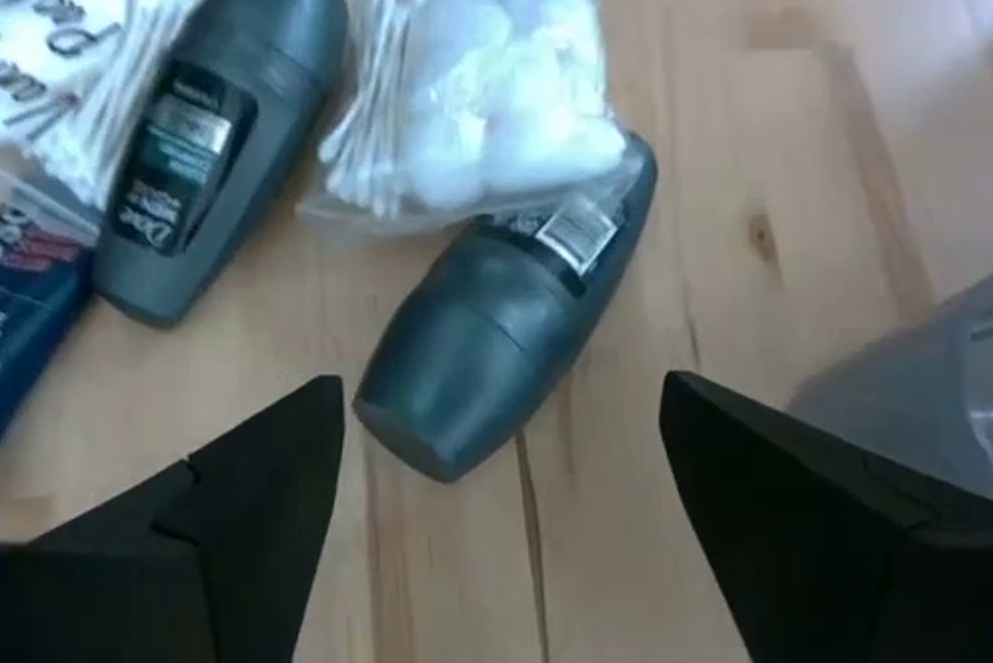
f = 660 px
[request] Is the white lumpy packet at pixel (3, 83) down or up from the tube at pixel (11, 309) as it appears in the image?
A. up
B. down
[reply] A. up
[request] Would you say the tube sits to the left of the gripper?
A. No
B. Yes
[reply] B. Yes
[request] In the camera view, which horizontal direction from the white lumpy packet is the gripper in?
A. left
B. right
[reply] B. right
